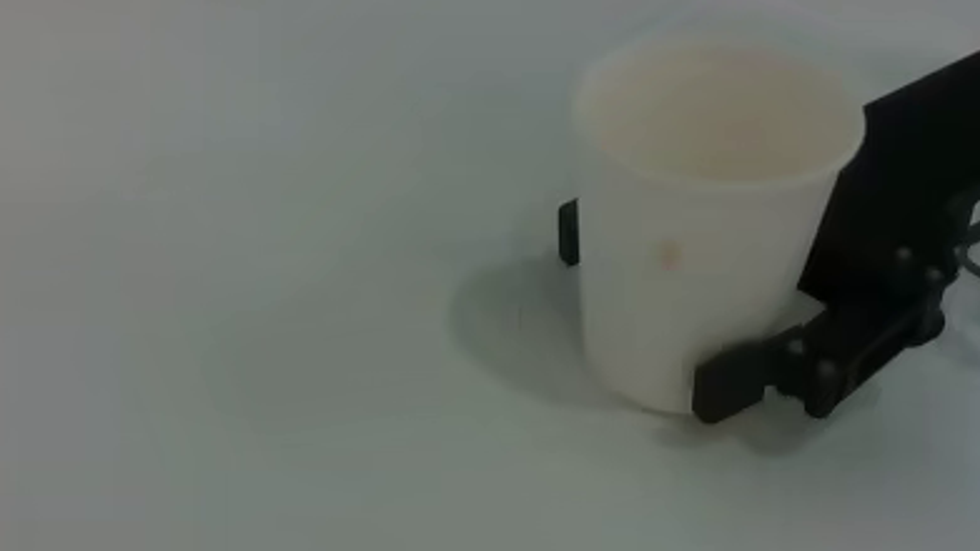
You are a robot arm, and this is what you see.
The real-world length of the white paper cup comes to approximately 9.8 centimeters.
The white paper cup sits 36.7 centimeters from the camera.
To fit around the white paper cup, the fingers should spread 6.2 centimeters.
